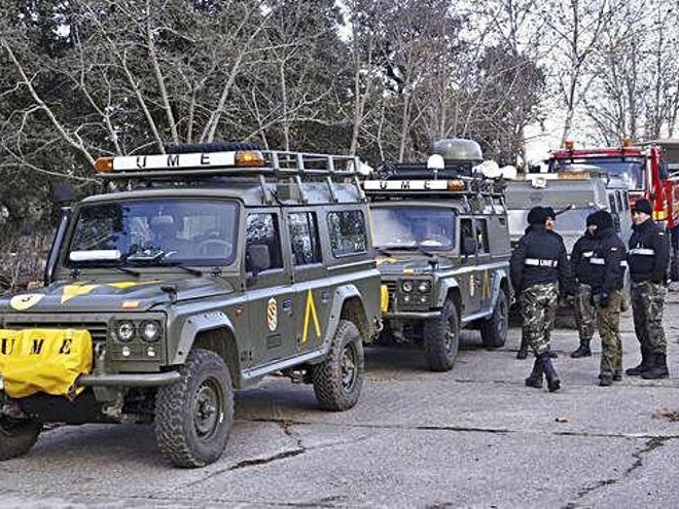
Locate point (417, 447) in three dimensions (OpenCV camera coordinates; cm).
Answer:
(59, 146, 843)

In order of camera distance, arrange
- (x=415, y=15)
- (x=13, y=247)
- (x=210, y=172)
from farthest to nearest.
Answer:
(x=415, y=15) → (x=13, y=247) → (x=210, y=172)

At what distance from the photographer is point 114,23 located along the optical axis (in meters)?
18.8

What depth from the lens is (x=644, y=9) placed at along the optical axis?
35.0 meters

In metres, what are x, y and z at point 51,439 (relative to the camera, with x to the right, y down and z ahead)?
(-2.32, 1.50, 9.12)

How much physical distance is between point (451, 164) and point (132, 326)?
1083cm

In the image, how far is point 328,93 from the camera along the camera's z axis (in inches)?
867

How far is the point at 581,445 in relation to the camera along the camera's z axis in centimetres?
838

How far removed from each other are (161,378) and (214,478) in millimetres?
802

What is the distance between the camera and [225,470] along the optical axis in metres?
7.79

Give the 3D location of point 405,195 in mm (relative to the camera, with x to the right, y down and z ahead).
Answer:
(817, -722, 13762)

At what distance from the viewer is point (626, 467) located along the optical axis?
7636 millimetres

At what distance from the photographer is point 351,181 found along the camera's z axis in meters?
11.3

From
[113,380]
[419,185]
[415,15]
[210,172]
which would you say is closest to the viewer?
[113,380]

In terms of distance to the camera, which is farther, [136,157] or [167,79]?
[167,79]

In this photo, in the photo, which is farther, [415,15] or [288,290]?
[415,15]

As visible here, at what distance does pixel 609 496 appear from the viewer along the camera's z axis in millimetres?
6868

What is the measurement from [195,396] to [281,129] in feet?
51.5

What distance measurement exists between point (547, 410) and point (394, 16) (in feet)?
52.1

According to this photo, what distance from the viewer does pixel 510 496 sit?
22.7 ft

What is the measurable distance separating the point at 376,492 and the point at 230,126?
16146 mm

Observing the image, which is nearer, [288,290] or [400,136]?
[288,290]

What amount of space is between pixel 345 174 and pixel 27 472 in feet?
14.4
